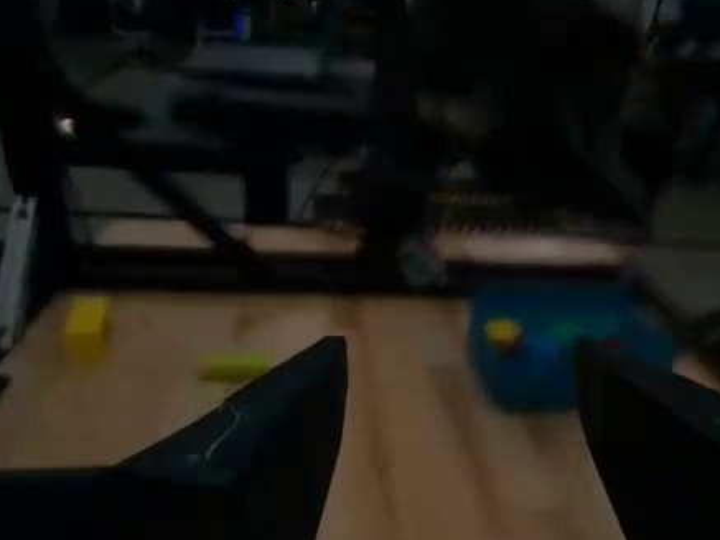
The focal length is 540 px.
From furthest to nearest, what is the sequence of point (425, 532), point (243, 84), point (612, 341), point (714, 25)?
point (714, 25), point (243, 84), point (612, 341), point (425, 532)

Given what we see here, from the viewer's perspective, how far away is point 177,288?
0.64 meters

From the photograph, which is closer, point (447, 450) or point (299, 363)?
point (299, 363)

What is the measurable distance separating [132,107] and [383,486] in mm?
870

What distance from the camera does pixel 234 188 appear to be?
97.4 cm

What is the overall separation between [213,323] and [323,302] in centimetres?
12.6

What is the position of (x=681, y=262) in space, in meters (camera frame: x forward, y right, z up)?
(2.778, 1.768, 0.041)

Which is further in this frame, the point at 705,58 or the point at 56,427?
the point at 705,58

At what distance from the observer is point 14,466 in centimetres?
41.4

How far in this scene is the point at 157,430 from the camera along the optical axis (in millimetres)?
450

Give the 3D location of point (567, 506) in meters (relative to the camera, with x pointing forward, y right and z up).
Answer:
(0.405, 0.163, -0.185)

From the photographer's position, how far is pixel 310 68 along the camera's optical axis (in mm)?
973

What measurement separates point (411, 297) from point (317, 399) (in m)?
0.58

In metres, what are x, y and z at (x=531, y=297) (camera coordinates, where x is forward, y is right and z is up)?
(0.576, 0.190, -0.030)

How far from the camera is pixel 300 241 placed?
2.438ft

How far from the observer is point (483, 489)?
1.359ft

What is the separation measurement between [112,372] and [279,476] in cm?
49.2

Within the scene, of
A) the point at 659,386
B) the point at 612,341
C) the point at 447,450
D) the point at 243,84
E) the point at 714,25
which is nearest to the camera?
the point at 659,386

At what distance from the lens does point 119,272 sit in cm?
63.2

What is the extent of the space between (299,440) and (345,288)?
1.904ft

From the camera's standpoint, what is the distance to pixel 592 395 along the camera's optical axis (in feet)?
0.30

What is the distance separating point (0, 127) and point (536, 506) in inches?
22.94

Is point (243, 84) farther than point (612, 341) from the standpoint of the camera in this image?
Yes
